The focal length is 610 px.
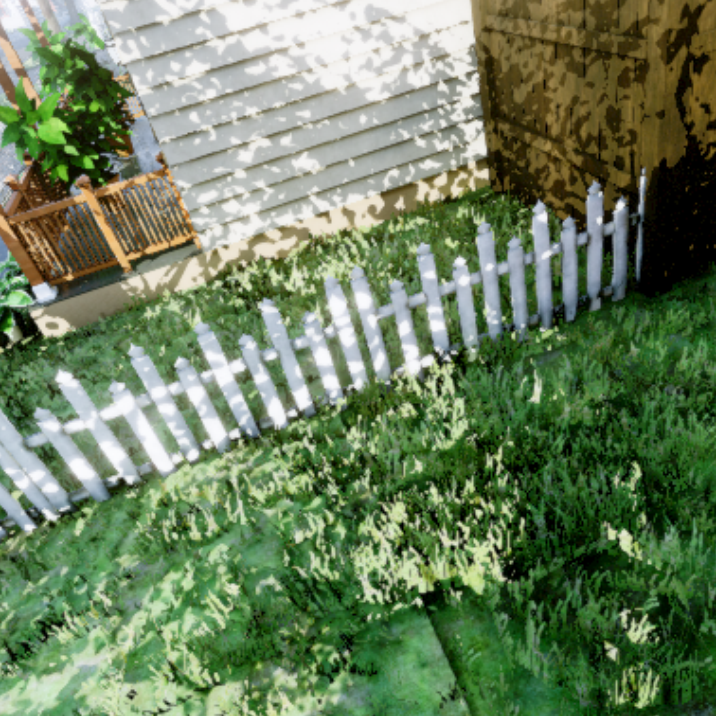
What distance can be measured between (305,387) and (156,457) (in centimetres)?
122

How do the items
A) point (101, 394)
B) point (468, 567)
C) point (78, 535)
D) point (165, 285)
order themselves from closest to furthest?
point (468, 567) < point (78, 535) < point (101, 394) < point (165, 285)

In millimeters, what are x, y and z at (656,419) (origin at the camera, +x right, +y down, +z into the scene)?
(2011, 416, 3997)

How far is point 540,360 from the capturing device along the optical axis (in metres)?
4.76

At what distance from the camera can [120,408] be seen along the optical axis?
4268 millimetres

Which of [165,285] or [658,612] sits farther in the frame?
[165,285]

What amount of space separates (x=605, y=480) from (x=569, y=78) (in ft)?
11.8

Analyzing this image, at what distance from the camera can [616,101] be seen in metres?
4.71

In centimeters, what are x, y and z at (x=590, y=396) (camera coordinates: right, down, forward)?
(162, 27, 417)

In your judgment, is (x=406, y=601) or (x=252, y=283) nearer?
(x=406, y=601)

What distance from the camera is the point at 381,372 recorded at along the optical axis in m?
4.77

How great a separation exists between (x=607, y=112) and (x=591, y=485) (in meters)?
3.14

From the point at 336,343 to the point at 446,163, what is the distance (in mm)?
2964

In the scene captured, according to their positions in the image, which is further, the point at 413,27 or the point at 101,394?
the point at 413,27

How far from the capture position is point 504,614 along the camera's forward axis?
3.24 m

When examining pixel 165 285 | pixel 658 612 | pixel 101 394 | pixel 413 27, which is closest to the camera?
pixel 658 612

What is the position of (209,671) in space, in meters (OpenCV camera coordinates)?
(-0.81, 1.71, 3.34)

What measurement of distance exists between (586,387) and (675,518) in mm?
1027

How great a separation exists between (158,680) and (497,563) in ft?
6.50

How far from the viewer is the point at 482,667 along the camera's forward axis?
3.04 meters

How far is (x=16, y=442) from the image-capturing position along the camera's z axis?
4.17 meters

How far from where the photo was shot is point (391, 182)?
714 centimetres

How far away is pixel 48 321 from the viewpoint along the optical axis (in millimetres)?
6877
